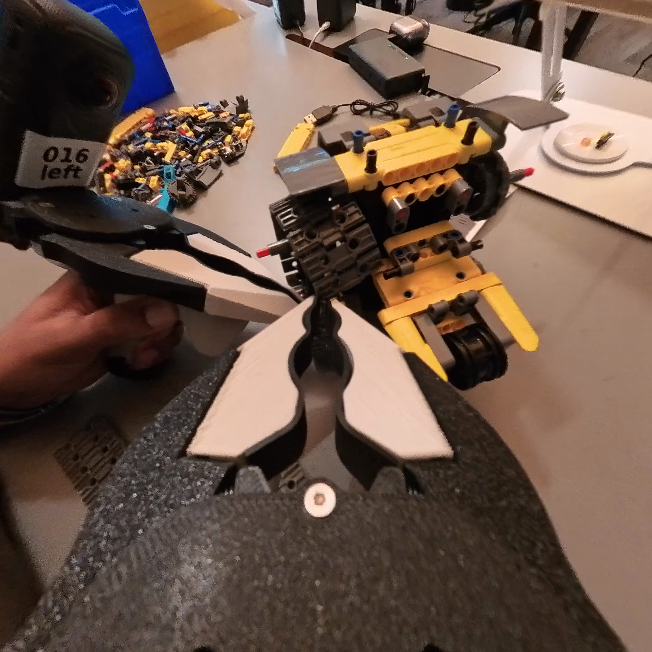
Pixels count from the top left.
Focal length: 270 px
- distance from camera to the white plate near (589, 144)? Measure in cm.
- 27.4 centimetres.
- How far does the camera sit from the dark track strip near (333, 255)? Measure in cm.
- 13.5 centimetres.
- How far does point (287, 524) lie from the point of view of this shot? Measure in cm.
- 4.9 centimetres.
- Out of point (507, 437) and point (523, 18), which is closer in?
- Point (507, 437).
- Estimate the distance between the camera and point (308, 384). Measure in cm.
- 20.7 centimetres.
- Can you measure the dark track strip near (333, 255) to the white plate near (589, 144)? Measure in cm.
- 33.0 centimetres.
